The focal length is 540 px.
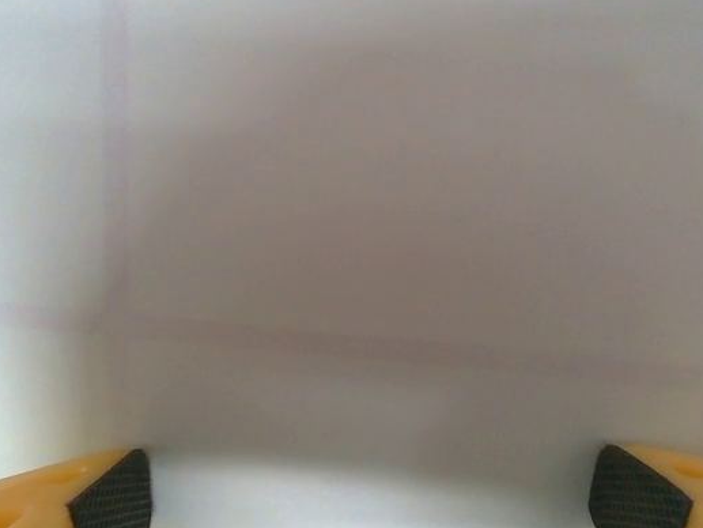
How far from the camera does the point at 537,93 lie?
0.259ft

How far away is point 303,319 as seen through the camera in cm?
8.7

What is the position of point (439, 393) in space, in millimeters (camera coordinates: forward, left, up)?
(88, -15, -22)

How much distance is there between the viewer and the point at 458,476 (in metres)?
0.091

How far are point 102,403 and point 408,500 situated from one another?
5.5cm

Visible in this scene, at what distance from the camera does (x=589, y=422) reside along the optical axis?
88 mm

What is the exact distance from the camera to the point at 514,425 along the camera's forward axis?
0.089 m

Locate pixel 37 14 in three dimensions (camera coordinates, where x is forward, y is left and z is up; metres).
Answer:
(0.081, 0.047, 0.037)

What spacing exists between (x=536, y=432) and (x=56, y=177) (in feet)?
0.289

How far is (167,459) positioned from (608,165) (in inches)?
3.43

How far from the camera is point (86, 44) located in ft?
0.266

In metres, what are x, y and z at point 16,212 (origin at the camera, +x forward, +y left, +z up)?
(0.086, 0.053, 0.008)

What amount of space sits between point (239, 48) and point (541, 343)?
2.57 inches

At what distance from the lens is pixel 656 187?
80 mm

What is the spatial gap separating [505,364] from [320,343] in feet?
0.100

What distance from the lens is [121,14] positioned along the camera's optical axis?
0.262 feet

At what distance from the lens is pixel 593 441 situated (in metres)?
0.088

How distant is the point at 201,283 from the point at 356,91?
0.127 ft
